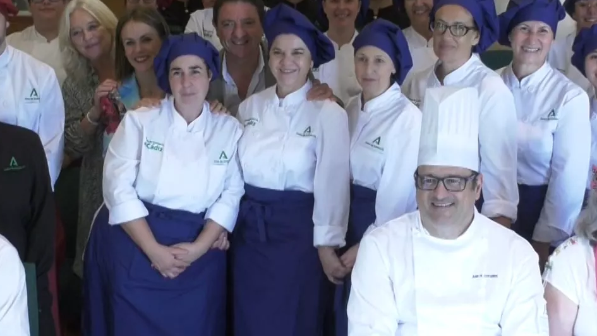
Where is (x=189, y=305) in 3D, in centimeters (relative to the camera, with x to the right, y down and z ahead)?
(-35, 44, 268)

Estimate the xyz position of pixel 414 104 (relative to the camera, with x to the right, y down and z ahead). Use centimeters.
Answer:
(38, -21, 274)

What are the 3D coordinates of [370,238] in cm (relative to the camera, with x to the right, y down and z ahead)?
(18, 18, 219)

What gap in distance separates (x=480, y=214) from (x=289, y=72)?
2.38ft

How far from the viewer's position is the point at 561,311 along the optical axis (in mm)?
2182

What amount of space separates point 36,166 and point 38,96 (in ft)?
1.59

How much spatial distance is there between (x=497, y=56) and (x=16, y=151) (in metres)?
3.37

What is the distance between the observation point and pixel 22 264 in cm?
227

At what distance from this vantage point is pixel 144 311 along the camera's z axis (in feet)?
8.76

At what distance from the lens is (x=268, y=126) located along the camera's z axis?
2669 mm

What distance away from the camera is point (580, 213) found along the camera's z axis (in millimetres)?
2493

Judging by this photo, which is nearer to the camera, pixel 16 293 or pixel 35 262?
pixel 16 293

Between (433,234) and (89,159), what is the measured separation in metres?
1.50

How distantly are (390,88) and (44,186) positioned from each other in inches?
45.0

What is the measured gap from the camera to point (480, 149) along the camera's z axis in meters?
2.76

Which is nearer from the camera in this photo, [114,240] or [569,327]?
[569,327]

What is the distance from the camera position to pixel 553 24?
9.48 feet

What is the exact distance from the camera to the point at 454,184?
2.10m

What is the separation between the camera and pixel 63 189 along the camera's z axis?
3328 mm

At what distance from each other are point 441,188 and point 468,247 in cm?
17

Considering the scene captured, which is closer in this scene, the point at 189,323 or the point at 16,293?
the point at 16,293
